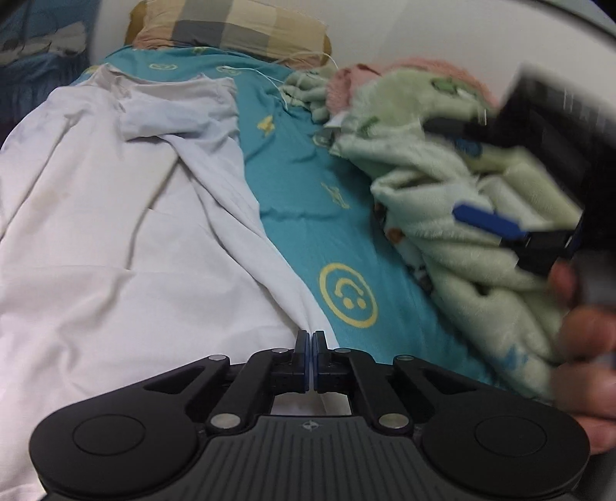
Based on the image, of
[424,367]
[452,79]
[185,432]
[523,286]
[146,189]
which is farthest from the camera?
[452,79]

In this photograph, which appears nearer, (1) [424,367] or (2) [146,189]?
(1) [424,367]

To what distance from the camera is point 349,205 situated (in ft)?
1.50

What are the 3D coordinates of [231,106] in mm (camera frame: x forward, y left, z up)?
(407, 131, 268)

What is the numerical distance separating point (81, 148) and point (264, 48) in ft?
2.69

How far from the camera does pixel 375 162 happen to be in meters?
0.41

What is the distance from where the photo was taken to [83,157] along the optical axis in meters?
0.23

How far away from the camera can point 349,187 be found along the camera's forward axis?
0.49m

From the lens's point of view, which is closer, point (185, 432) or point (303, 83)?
point (185, 432)

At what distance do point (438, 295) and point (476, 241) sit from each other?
90mm

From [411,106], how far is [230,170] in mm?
300

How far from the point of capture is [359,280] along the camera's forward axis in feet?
1.06

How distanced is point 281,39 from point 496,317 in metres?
1.07

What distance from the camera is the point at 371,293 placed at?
1.056 ft

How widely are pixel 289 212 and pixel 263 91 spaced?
0.41m

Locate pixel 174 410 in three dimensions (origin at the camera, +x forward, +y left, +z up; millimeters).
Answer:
(60, 34, -35)

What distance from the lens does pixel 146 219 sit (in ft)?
0.72

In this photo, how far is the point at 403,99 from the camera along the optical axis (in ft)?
1.28

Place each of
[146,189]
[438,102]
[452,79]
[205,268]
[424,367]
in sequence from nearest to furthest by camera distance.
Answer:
[424,367]
[205,268]
[146,189]
[438,102]
[452,79]

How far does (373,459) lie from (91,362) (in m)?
0.17

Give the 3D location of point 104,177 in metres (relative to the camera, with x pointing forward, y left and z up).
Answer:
(0.237, 0.221, 0.097)

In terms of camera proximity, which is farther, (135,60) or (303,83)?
(303,83)

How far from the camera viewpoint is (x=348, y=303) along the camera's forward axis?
0.29 meters
